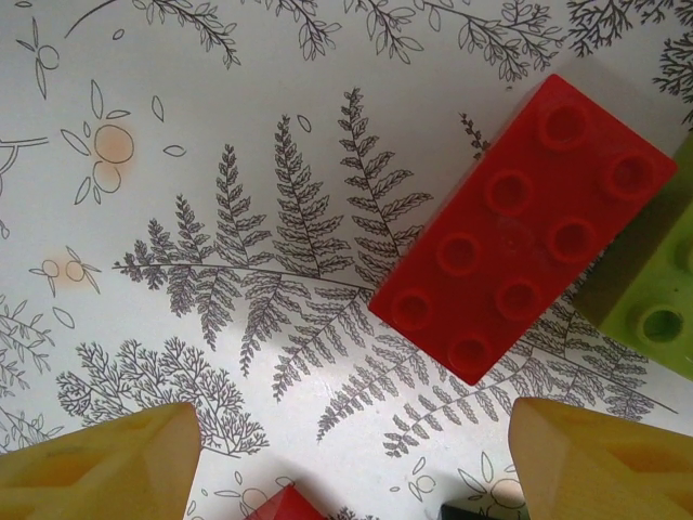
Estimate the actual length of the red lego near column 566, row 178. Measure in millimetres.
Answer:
62 mm.
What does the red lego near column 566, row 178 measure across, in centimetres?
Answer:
3.1 cm.
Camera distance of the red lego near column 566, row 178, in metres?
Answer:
0.086 m.
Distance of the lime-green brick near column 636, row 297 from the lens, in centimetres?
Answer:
8.9 cm.
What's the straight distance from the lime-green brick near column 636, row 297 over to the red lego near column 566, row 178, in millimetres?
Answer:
30 mm.
